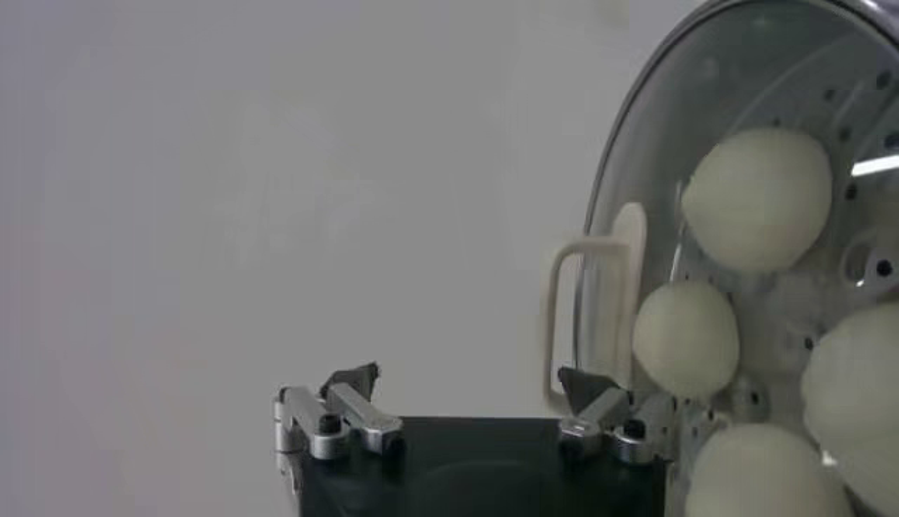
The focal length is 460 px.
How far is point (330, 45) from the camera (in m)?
0.51
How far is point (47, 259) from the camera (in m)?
0.50
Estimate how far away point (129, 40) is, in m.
0.49
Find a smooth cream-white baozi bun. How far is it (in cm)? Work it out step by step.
Position in the image: (756, 194)
Edge pixels: (681, 200), (830, 200)
Apparent span = 830 - 681 = 149 px
Physical span ≈ 9.1 cm
Depth = focal length · physical span / apparent span = 460 · 9.1 / 149 = 28.1 cm
